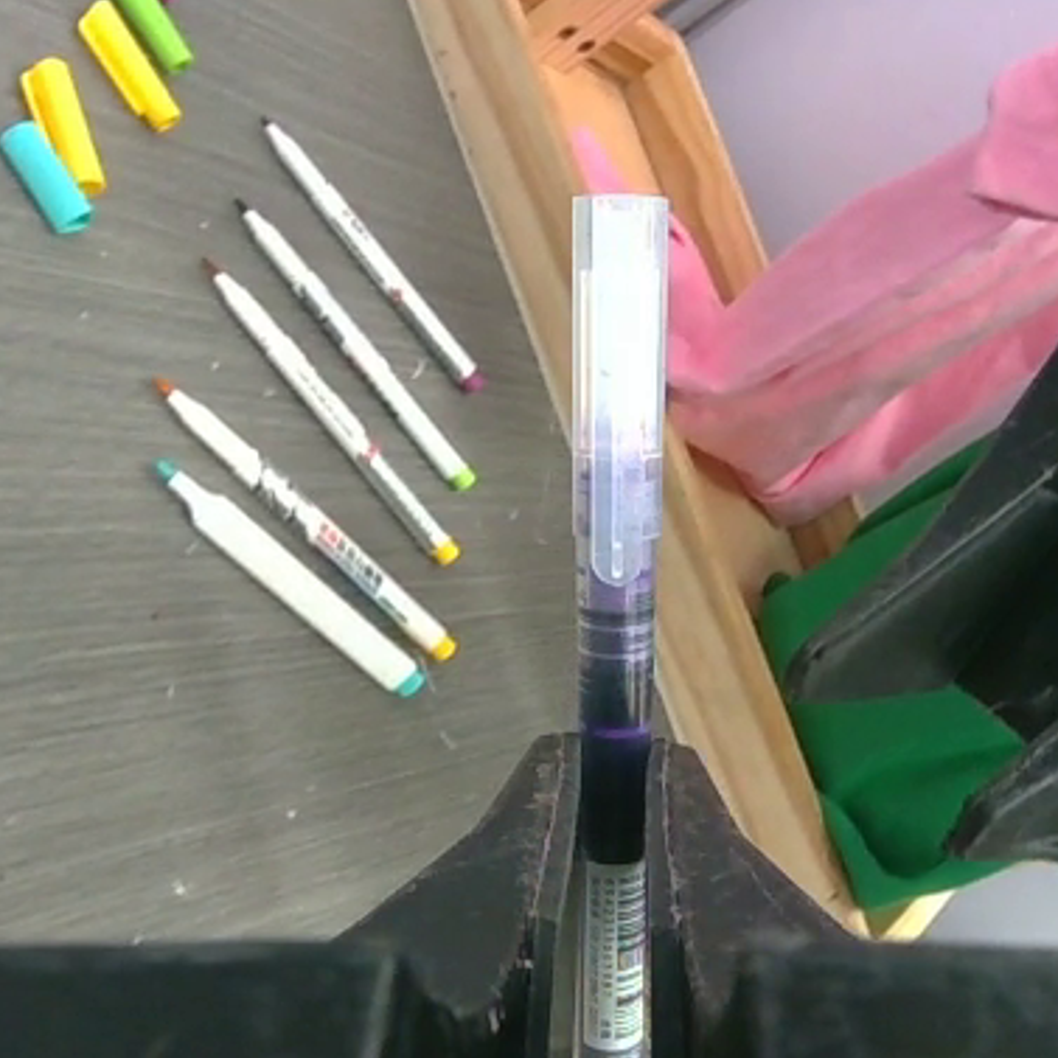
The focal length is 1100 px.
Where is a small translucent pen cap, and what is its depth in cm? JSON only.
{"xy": [621, 228], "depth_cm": 12.0}
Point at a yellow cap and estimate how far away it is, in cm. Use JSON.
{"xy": [46, 88], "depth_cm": 33.6}
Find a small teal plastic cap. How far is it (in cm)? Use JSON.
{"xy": [29, 147], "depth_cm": 32.3}
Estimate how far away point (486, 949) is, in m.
0.08
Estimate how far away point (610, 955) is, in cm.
15.1
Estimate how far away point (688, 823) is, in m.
0.11
